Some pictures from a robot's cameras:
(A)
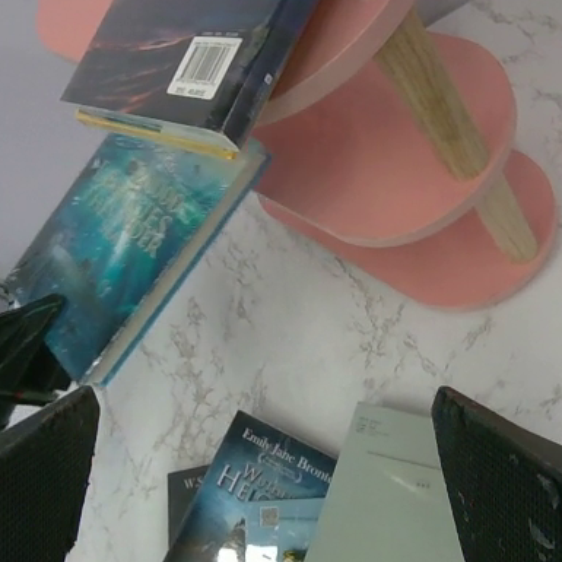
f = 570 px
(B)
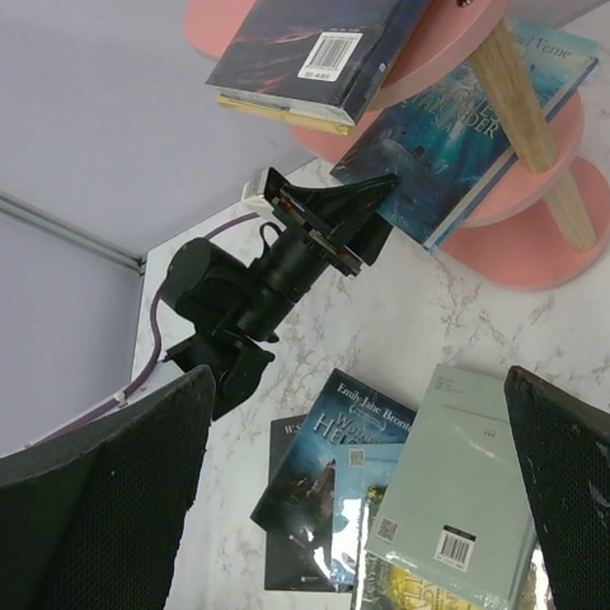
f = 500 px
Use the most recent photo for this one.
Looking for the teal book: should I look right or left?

Right.

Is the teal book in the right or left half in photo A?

Left.

